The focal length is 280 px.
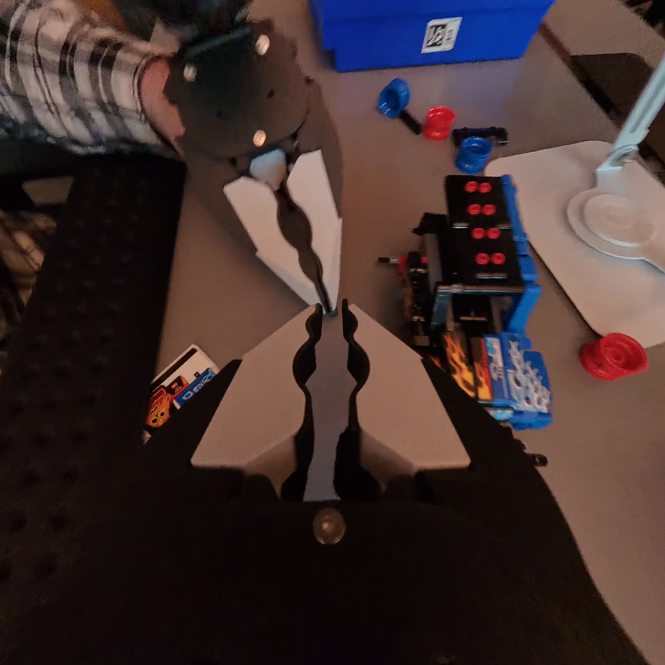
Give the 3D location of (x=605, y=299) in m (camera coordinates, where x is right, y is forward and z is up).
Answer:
(0.228, 0.234, 0.027)

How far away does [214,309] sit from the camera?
0.232 m

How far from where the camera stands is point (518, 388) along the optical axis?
0.472 ft

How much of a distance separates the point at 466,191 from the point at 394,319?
101 mm

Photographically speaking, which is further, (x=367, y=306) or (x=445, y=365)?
(x=367, y=306)

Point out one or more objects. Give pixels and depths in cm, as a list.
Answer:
- red wheel (613, 356): 20.5 cm

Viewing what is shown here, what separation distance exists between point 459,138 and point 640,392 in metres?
0.295

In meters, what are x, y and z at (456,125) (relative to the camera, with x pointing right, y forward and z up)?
(0.148, 0.333, 0.247)

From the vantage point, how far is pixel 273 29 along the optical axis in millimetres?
146

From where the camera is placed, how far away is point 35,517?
155 millimetres

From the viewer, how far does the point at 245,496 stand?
0.191 feet

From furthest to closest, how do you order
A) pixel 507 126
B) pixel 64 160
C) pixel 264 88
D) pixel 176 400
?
pixel 64 160
pixel 507 126
pixel 176 400
pixel 264 88

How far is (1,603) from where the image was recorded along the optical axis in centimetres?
14.0

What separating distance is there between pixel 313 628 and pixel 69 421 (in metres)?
0.214

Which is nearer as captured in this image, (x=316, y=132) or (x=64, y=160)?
(x=316, y=132)

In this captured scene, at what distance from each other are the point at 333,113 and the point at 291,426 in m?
0.398

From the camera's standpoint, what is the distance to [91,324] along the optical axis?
0.668 ft

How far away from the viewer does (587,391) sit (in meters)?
0.206
